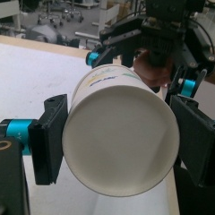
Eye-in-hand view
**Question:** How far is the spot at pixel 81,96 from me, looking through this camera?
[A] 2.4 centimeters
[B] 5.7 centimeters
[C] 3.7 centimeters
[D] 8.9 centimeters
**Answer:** [D]

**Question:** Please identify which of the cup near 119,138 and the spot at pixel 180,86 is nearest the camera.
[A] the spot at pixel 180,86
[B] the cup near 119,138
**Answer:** [B]

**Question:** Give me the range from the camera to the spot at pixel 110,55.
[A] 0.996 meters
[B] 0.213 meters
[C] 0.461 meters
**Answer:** [B]

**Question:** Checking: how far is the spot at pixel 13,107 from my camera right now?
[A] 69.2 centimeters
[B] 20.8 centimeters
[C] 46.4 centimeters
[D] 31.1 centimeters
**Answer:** [D]

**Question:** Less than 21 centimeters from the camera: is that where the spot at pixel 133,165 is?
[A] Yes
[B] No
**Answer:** [A]

